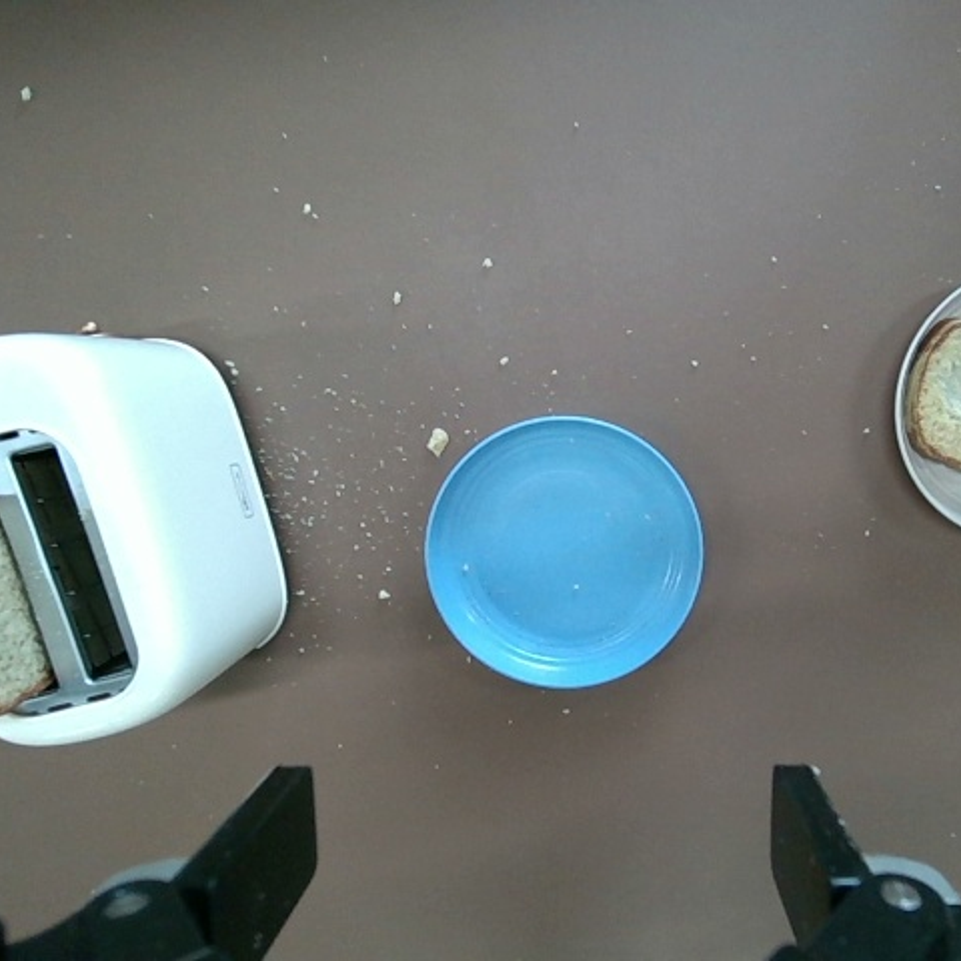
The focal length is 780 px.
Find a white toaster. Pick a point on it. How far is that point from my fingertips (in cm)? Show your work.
Where the fingertips would meet: pixel (546, 782), depth ≈ 16.4 cm
White toaster: pixel (105, 449), depth ≈ 40.1 cm
Ahead = object depth - fingertip depth = 40.1 - 16.4 = 23.7 cm
Right of the fingertips ≈ -24.5 cm
Down from the fingertips ≈ -8.3 cm
Total distance = sqrt(ahead^2 + right^2 + down^2) = sqrt(23.7^2 + (-24.5)^2 + (-8.3)^2) = 35.1 cm
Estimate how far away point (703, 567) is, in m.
0.58
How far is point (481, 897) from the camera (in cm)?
61.2
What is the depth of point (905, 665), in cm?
59.2
